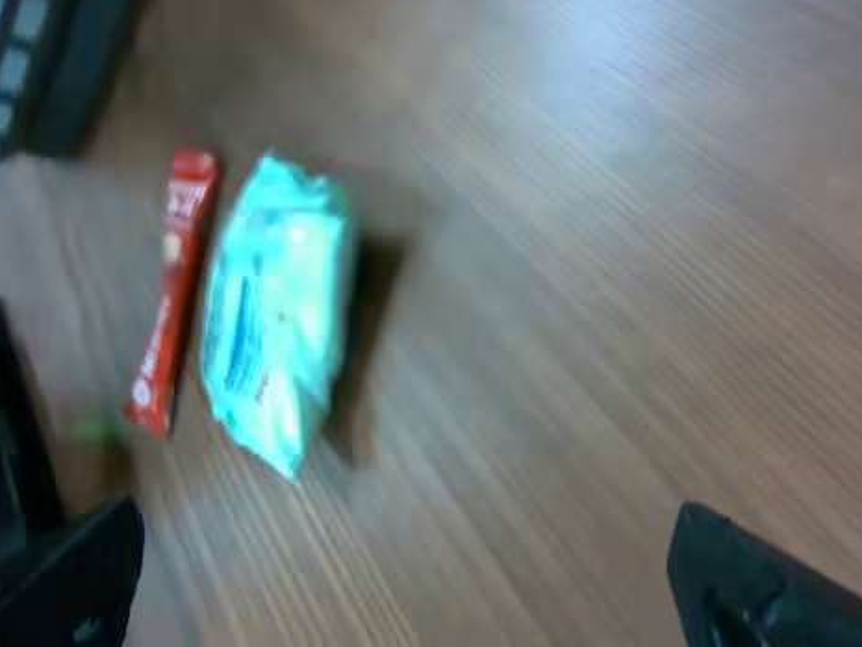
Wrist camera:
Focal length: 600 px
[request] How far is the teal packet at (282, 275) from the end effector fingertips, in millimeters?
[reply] 164 millimeters in a straight line.
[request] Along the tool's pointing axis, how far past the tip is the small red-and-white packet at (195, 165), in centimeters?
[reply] Still 25.0 centimeters.
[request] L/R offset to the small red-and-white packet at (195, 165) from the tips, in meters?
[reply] Probably 0.114 meters to the left.
